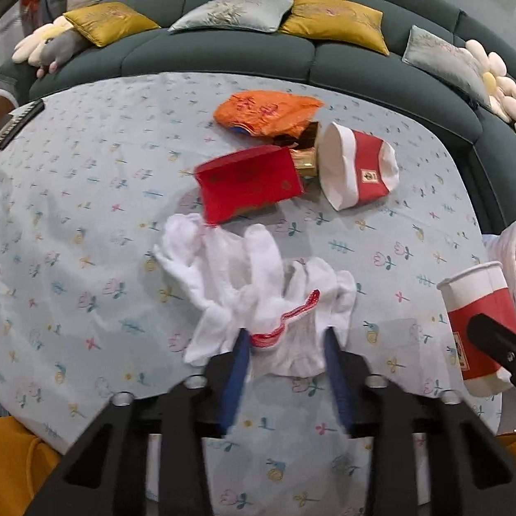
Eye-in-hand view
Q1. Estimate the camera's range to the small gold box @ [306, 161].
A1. around 23.9 cm

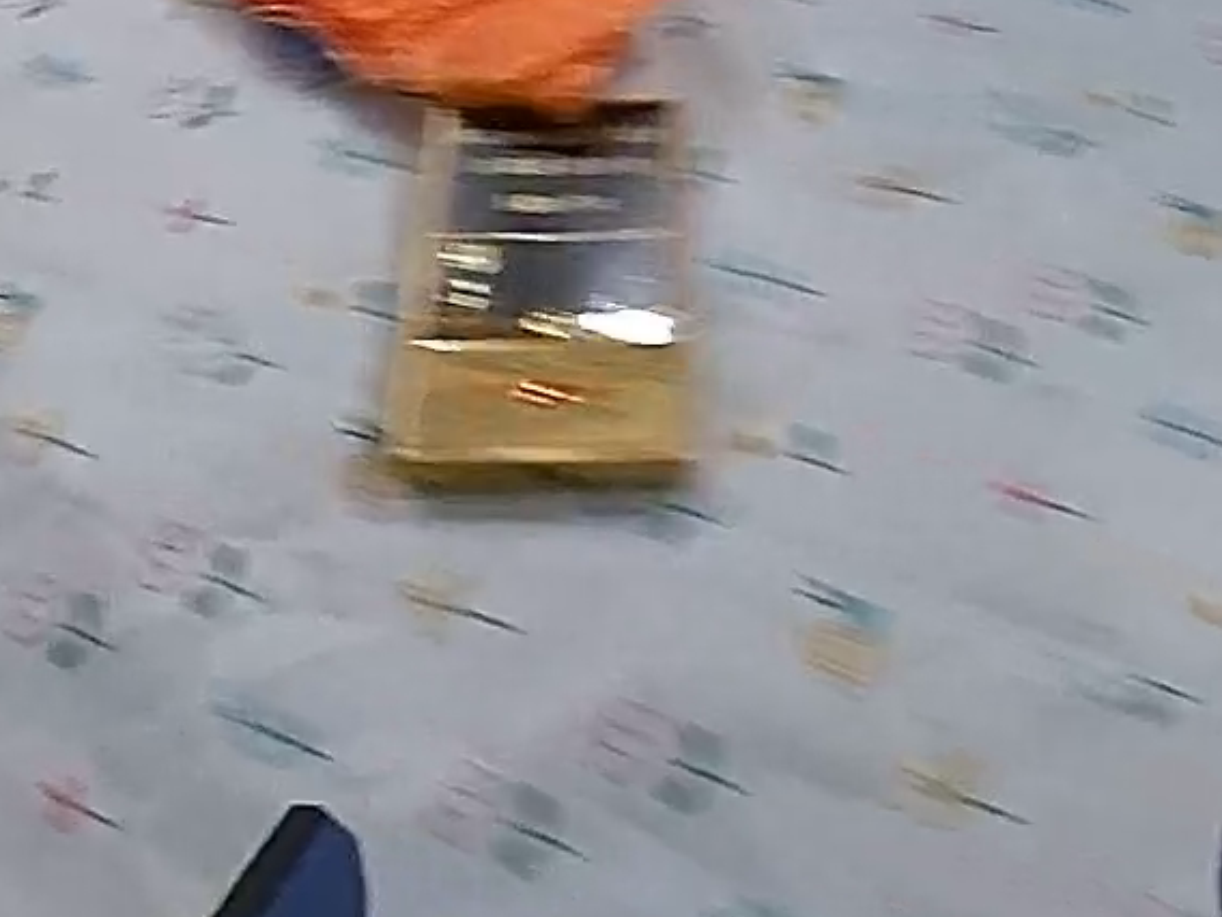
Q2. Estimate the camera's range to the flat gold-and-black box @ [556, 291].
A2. around 26.5 cm

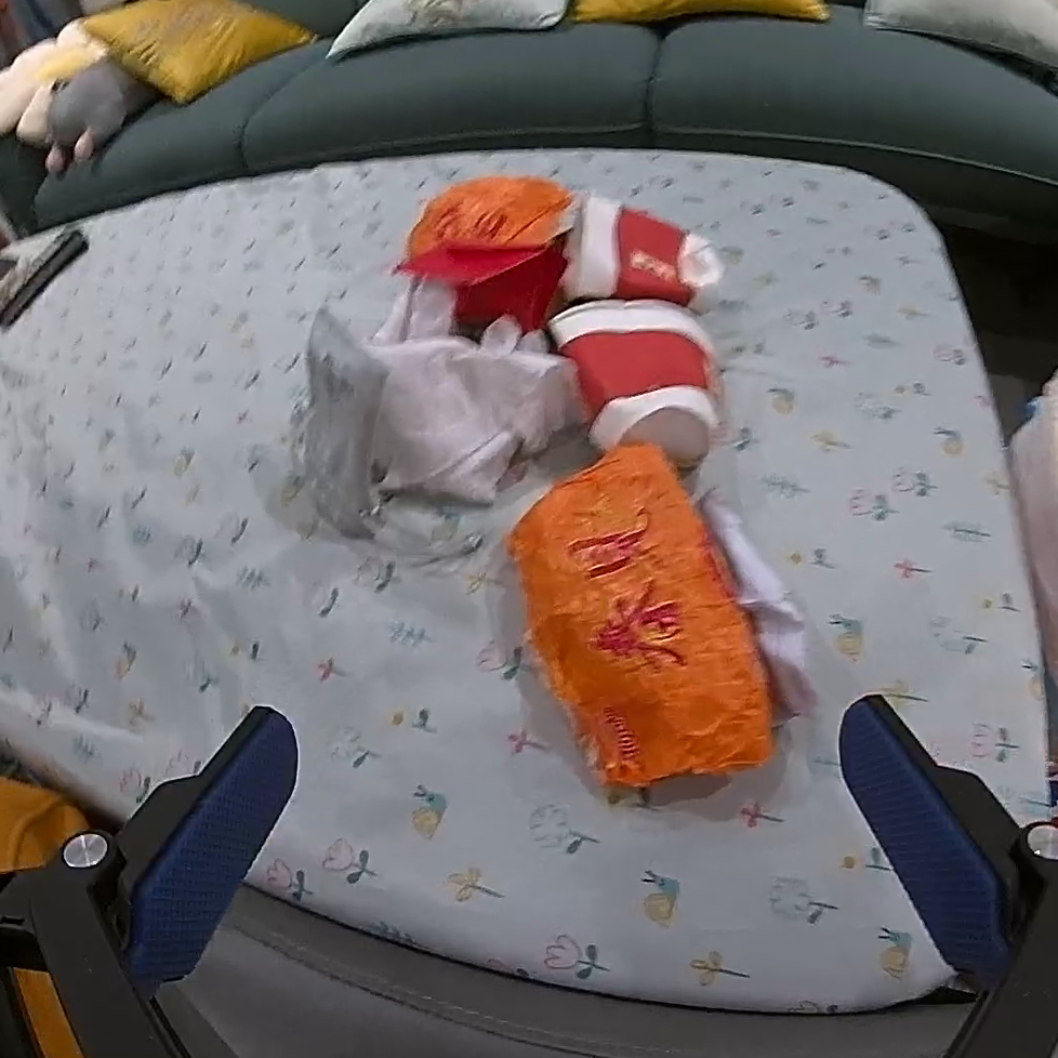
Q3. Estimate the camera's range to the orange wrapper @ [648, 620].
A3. around 24.2 cm

